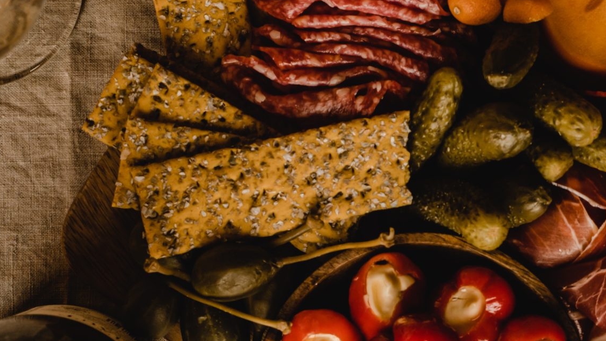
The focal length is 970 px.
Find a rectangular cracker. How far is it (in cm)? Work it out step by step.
Pixel: (274, 185)
Endpoints: (142, 212), (408, 155)
Apparent size = √((408 − 142)² + (212 − 155)²) = 272 px
Real size ≈ 8.4 cm
Depth = focal length × real size ÷ apparent size = 970 × 8.4 ÷ 272 = 30.0 cm
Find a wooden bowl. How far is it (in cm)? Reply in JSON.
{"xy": [336, 300], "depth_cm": 30.7}
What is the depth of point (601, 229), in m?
0.30
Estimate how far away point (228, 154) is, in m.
0.30
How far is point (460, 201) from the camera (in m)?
0.28
